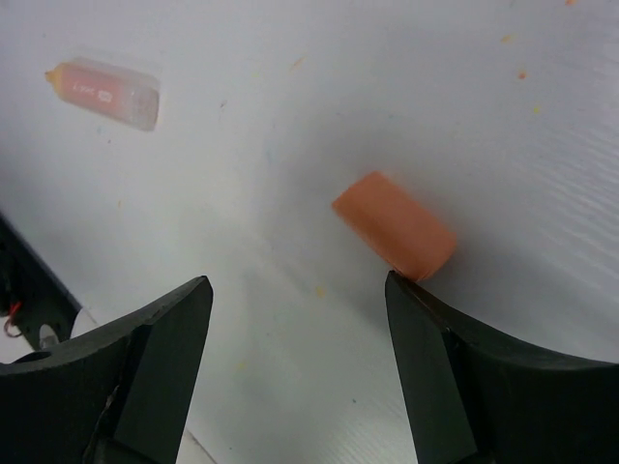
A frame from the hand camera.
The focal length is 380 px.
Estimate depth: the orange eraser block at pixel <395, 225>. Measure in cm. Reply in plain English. From the viewpoint of this photo, the orange eraser block at pixel <395, 225> is 13.8 cm away.
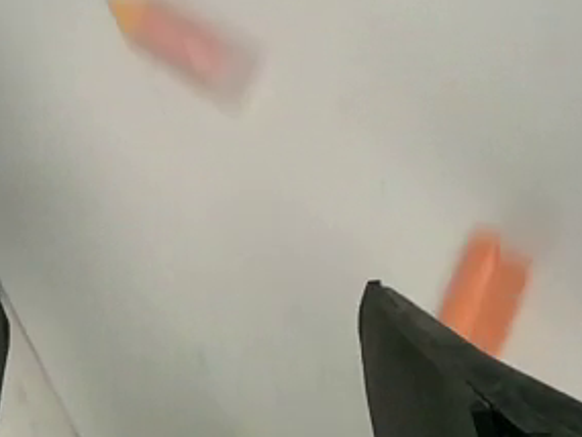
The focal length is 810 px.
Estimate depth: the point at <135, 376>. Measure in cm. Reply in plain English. From the viewpoint of this photo, the point at <135, 376> is 36.2 cm away.
